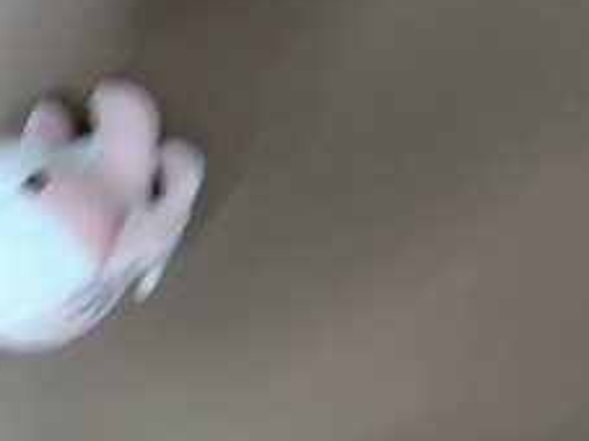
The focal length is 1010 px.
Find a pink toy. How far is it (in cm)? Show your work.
Position in the image: (53, 219)
Endpoints: (10, 142), (107, 310)
Apparent span = sqrt((107 - 10)^2 + (310 - 142)^2) = 194 px
Physical span: about 10.3 cm
Distance = focal length * physical span / apparent span = 1010 * 10.3 / 194 = 53.6 cm
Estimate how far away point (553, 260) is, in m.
0.63
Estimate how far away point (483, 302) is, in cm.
66.3
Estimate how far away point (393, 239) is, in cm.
64.8
